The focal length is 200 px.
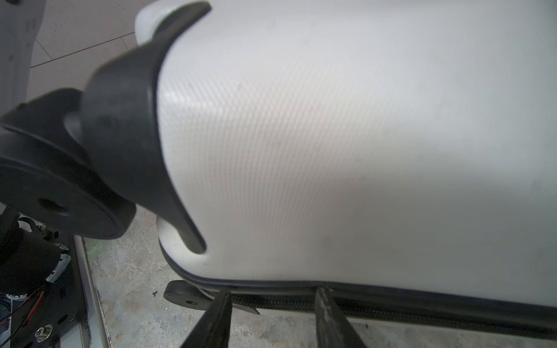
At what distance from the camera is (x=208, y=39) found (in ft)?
0.197

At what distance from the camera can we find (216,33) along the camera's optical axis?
0.062 metres

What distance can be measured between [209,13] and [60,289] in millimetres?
368

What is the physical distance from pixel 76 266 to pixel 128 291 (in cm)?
9.9

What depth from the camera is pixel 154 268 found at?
269mm

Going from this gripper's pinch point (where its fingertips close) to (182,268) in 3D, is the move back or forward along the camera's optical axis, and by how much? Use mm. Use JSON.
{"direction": "forward", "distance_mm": 21}

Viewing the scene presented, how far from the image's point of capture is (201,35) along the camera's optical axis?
0.062 m

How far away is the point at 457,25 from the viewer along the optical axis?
53mm

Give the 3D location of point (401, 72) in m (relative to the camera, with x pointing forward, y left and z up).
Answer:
(0.052, -0.036, 0.029)

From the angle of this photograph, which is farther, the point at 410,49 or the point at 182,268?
the point at 182,268

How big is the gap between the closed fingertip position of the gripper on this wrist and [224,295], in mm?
20

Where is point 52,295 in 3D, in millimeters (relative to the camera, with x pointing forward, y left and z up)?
(256, 284, -131)

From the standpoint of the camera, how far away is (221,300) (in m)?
0.084

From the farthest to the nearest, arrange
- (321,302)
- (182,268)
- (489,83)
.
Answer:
(182,268) → (321,302) → (489,83)

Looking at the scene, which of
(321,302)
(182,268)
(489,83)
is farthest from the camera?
(182,268)

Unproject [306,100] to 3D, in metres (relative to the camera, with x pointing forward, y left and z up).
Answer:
(0.054, -0.011, 0.023)

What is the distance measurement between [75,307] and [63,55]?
0.483 metres

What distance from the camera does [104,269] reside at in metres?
0.281

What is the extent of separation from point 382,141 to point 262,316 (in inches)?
8.40

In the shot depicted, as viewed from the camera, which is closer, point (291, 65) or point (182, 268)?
point (291, 65)

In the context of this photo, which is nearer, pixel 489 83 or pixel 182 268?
pixel 489 83

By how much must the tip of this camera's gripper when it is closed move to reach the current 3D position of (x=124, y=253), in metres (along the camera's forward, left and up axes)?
(0.196, 0.212, -0.041)

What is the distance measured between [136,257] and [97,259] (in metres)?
0.065

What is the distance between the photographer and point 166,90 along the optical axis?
0.056 metres

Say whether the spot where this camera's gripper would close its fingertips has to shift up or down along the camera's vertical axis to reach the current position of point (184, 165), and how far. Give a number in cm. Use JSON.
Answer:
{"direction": "up", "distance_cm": 5.7}

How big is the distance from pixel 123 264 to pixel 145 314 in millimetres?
86

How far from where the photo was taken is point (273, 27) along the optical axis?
0.060 metres
